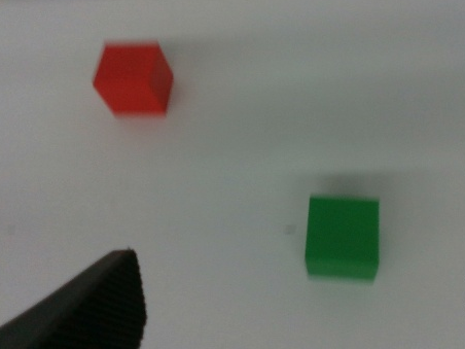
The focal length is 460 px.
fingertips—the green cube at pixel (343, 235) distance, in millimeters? 190 millimeters.
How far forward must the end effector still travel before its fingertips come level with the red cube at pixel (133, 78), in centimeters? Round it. 29 centimeters.
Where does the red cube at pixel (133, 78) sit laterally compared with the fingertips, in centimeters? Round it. Left: 14 centimeters.
